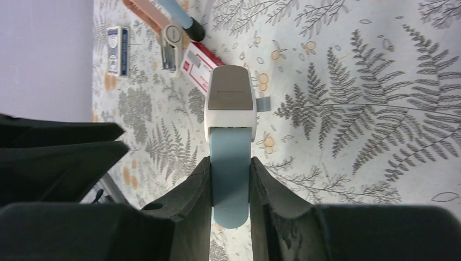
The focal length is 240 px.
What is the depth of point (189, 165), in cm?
32.5
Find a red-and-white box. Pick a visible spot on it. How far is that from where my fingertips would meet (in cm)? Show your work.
Where the fingertips would meet: at (231, 162), depth ≈ 14.9 cm
Red-and-white box: at (200, 61), depth ≈ 26.3 cm
Ahead = object depth − fingertip depth = 26.3 − 14.9 = 11.4 cm
Right of the fingertips ≈ -3.5 cm
Down from the fingertips ≈ -9.9 cm
Straight-line distance = √(ahead² + right² + down²) = √(11.4² + (-3.5)² + (-9.9)²) = 15.5 cm
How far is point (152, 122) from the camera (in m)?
0.391
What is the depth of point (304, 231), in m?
0.041
